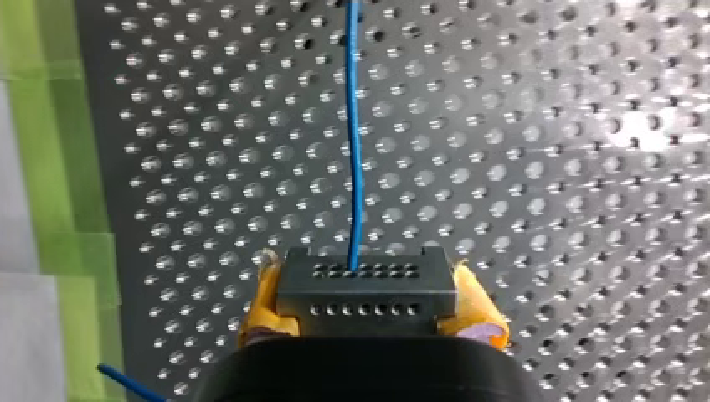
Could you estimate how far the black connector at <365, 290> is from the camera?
The black connector at <365, 290> sits about 4.5 inches away.
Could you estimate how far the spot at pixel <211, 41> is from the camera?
The spot at pixel <211, 41> sits about 11.3 inches away.
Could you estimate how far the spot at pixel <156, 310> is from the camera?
The spot at pixel <156, 310> sits about 12.3 inches away.
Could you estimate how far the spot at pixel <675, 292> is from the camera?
The spot at pixel <675, 292> sits about 10.9 inches away.
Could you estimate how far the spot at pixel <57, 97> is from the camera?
The spot at pixel <57, 97> sits about 11.9 inches away.
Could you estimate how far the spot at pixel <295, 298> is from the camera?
The spot at pixel <295, 298> sits about 4.6 inches away.
